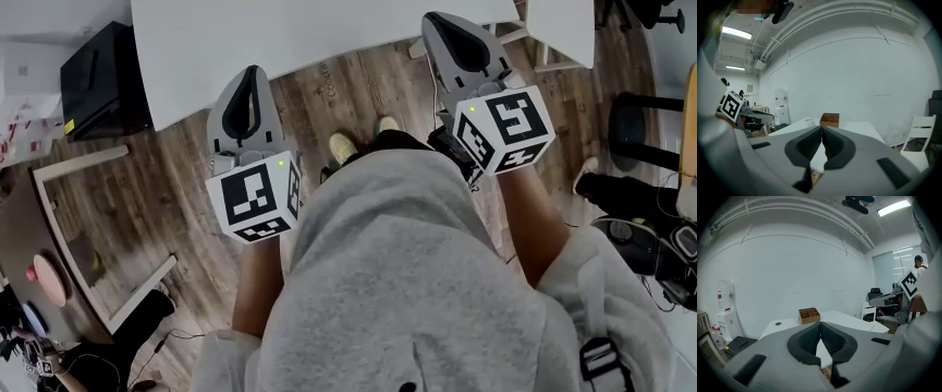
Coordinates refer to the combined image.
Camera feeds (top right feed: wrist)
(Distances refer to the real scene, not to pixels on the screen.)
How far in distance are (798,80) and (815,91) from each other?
0.519 meters

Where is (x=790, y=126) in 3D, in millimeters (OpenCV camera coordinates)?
(-343, 337, 588)

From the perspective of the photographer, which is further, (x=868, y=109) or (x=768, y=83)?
(x=768, y=83)

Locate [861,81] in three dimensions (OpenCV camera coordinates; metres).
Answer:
(0.607, -0.239, 0.729)

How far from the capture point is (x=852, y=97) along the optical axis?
797mm

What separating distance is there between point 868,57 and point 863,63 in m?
0.151

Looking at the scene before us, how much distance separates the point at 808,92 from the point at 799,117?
628 mm

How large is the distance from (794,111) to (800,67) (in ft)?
3.464

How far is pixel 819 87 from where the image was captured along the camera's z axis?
1013 millimetres

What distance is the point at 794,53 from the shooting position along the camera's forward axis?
4.358 ft

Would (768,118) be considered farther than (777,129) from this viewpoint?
No

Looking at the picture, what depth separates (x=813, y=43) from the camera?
106.3 cm

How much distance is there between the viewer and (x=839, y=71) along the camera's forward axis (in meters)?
0.864

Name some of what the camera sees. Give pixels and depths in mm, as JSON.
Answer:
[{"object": "brown wooden compartment box", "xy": [829, 119], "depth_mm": 569}]

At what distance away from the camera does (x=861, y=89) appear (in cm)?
73.7

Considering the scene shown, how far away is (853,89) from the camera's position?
0.789 meters

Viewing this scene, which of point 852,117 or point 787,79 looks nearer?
point 852,117

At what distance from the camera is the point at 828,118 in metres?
0.646
